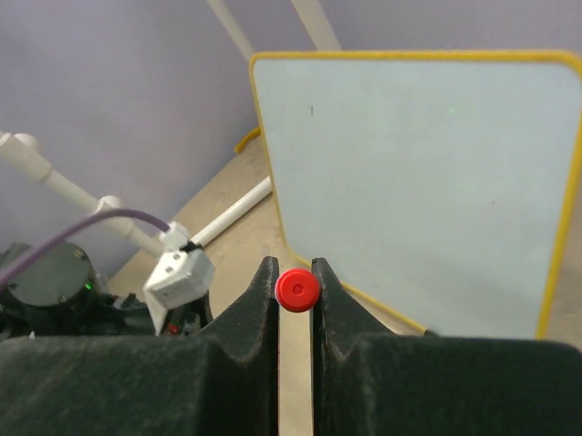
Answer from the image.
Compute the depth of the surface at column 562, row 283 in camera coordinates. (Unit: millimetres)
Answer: 396 mm
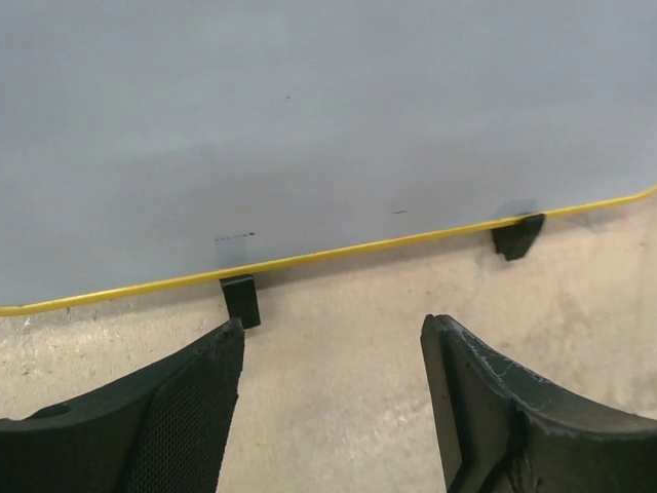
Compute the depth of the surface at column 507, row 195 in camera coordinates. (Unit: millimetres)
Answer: 200 mm
